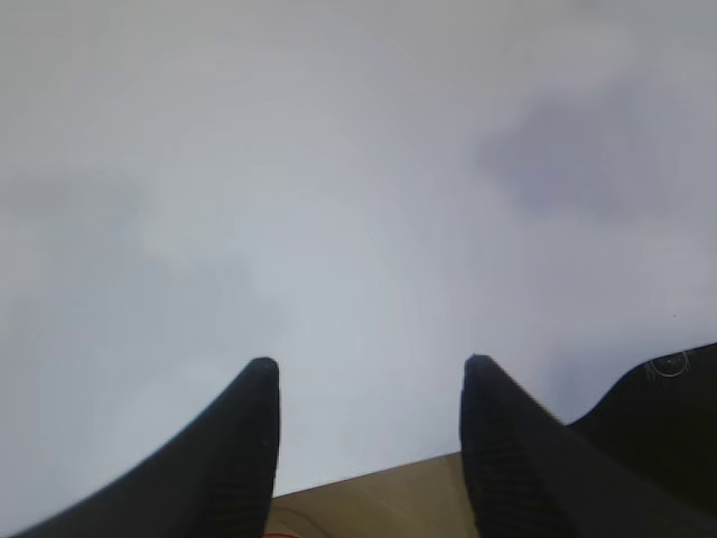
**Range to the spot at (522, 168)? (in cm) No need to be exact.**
34 centimeters

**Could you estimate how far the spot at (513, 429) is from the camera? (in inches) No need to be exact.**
3 inches

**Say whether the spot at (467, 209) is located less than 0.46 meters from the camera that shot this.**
yes

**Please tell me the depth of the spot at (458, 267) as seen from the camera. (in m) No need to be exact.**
0.34 meters

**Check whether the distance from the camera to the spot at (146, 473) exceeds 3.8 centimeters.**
yes

